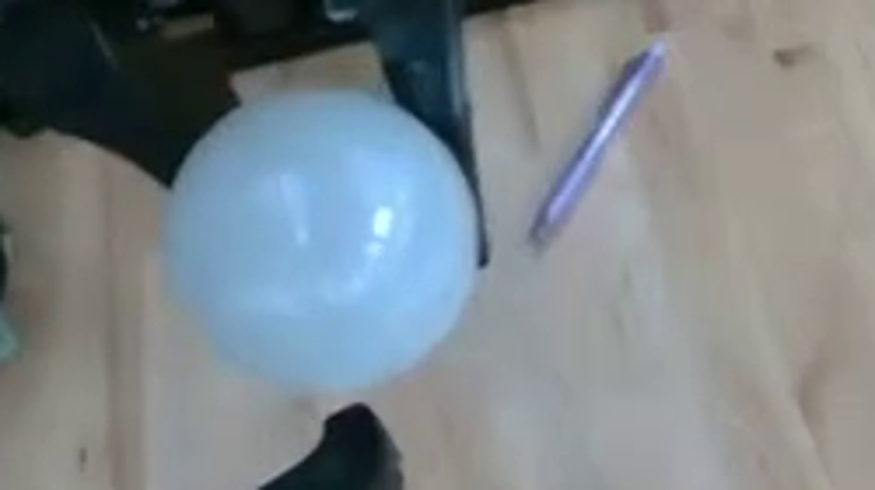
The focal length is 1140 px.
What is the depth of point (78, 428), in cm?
56.0
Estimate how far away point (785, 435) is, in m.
0.517
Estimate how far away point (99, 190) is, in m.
0.635
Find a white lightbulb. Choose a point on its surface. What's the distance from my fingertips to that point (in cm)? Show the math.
Where the fingertips would meet: pixel (674, 468), depth: about 10.9 cm
White lightbulb: pixel (320, 232), depth: about 20.1 cm
Ahead = object depth - fingertip depth = 20.1 - 10.9 = 9.2 cm
Right of the fingertips: about -5.4 cm
Down from the fingertips: about -2.6 cm
Distance = sqrt(ahead^2 + right^2 + down^2) = sqrt(9.2^2 + (-5.4)^2 + (-2.6)^2) = 11.0 cm
